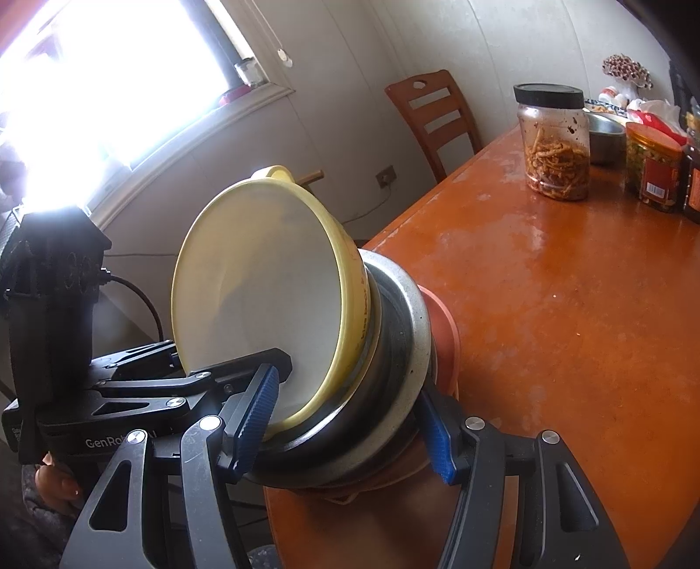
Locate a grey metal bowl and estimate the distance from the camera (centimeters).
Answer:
[411, 333], 10.9 centimeters

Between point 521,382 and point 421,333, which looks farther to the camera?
point 521,382

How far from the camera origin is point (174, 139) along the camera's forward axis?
1.923 ft

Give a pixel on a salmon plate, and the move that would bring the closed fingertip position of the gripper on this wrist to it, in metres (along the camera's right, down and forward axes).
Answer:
(442, 333), offset (0.053, -0.017, 0.015)

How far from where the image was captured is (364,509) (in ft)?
0.432

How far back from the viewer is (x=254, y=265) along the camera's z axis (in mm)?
148

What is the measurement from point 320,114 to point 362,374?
1036mm

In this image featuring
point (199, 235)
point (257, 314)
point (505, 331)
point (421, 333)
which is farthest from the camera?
point (505, 331)

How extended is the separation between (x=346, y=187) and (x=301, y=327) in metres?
1.009

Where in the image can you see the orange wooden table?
(547, 307)

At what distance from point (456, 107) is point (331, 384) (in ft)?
4.061

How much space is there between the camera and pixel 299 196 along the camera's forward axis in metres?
0.104

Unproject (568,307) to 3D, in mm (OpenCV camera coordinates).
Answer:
(175, 7, 159)

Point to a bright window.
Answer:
(110,79)

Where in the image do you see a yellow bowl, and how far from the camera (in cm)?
[263, 285], 15.0 cm

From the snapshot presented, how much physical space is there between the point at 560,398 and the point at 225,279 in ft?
0.729

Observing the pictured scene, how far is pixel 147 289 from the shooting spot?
2.261 ft

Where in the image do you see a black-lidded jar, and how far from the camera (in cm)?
[554,145], 19.3 cm

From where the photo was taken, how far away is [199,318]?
0.140m

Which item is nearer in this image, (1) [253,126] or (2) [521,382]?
(2) [521,382]

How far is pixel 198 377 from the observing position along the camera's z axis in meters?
0.102

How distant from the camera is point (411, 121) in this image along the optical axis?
78.6 cm

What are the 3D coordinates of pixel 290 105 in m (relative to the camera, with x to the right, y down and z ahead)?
(-0.193, -0.676, 0.754)
